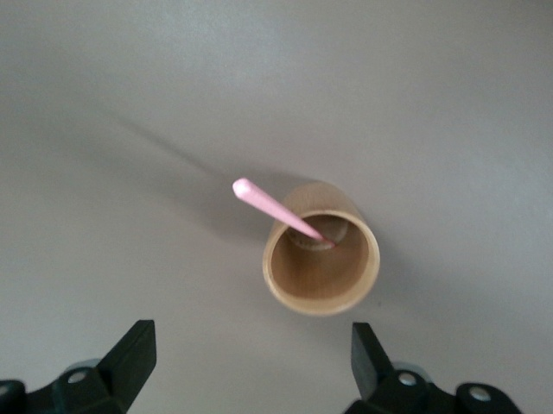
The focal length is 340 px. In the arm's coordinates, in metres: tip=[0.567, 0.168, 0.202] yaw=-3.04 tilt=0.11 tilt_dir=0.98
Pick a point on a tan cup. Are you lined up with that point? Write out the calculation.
Tan cup: pixel (339, 285)
Going straight down, the gripper lands at: (270, 268)
Gap right in the image ≈ 0.054 m
Gap up in the image ≈ -0.026 m
Image right, in the arm's axes = (cos(yaw), sin(yaw)) = (cos(-3.04), sin(-3.04)) = (-0.995, -0.101)
Image up, in the arm's axes = (-sin(yaw), cos(yaw)) = (0.101, -0.995)
Move = gap right · image right + gap up · image up = 0.054 · (-0.995, -0.101) + (-0.026) · (0.101, -0.995) = (-0.056, 0.020) m
Goal = tip + move = (0.567, 0.168) + (-0.056, 0.020) = (0.511, 0.188) m
Length of the move = √((-0.056)² + 0.020²) = 0.059 m
Lined up (within 0.02 m)? 0.059 ≥ 0.02, so no
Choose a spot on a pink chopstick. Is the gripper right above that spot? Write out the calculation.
Pink chopstick: pixel (246, 190)
Going straight down, the gripper lands at: (270, 268)
Gap right in the image ≈ -0.002 m
Gap up in the image ≈ 0.070 m
Image right, in the arm's axes = (cos(yaw), sin(yaw)) = (cos(-3.04), sin(-3.04)) = (-0.995, -0.101)
Image up, in the arm's axes = (-sin(yaw), cos(yaw)) = (0.101, -0.995)
Move = gap right · image right + gap up · image up = -0.002 · (-0.995, -0.101) + 0.070 · (0.101, -0.995) = (0.009, -0.069) m
Goal = tip + move = (0.567, 0.168) + (0.009, -0.069) = (0.576, 0.099) m
Length of the move = √(0.009² + (-0.069)²) = 0.070 m
Lined up (within 0.02 m)? 0.070 ≥ 0.02, so no
